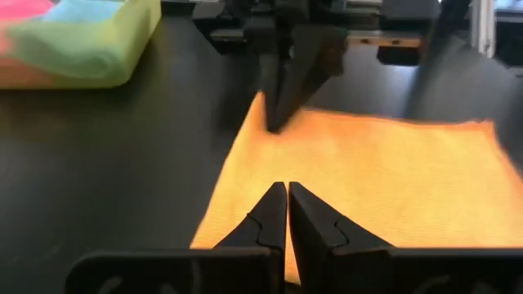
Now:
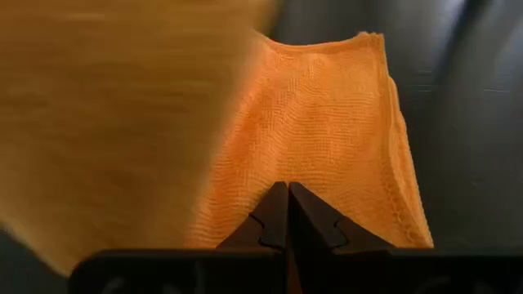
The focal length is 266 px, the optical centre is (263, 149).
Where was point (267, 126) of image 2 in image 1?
hidden
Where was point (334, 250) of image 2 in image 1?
on the gripper
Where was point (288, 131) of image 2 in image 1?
hidden
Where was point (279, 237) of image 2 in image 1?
on the gripper
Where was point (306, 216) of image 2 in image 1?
on the gripper
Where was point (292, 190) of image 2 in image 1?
on the gripper
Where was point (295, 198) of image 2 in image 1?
on the gripper
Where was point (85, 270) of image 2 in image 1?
on the gripper
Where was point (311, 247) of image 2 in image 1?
on the gripper
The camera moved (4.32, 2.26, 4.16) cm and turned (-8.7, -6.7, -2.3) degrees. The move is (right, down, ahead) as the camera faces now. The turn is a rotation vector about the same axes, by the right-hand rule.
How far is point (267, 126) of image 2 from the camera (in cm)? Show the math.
In image 1: hidden, so can't triangulate
Estimated depth ≈ 14.2 cm
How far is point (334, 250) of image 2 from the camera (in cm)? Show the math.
In image 1: it moves with the camera, so can't triangulate
Estimated depth ≈ 5.7 cm
